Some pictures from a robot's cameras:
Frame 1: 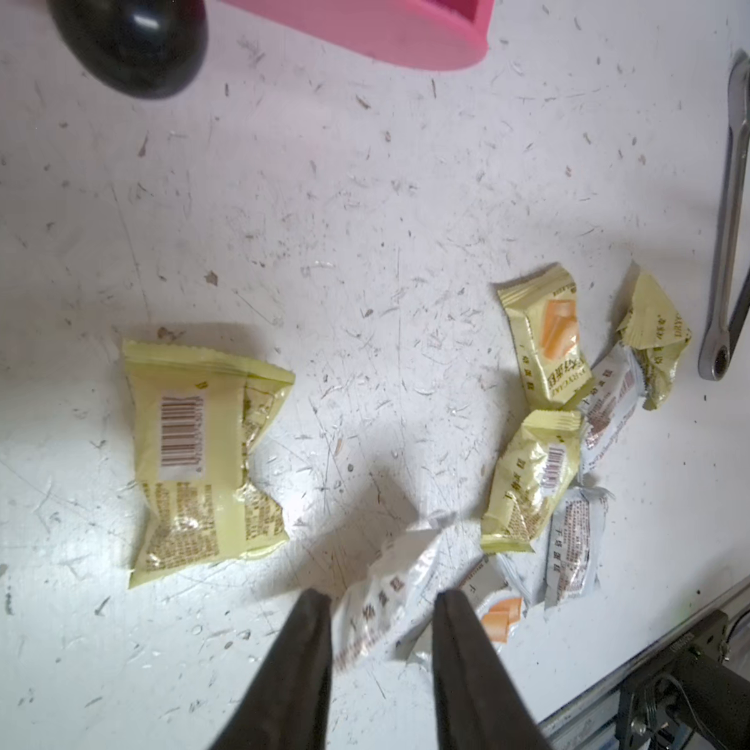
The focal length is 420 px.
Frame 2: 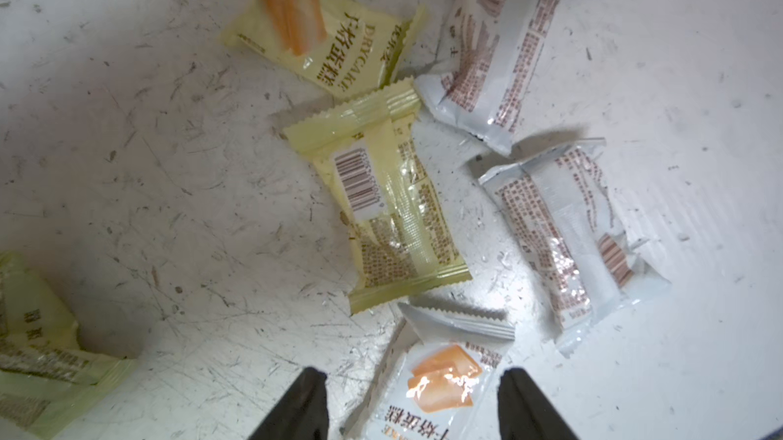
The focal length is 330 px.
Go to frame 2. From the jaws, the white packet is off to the right as seen in the photo.
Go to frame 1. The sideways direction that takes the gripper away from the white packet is left.
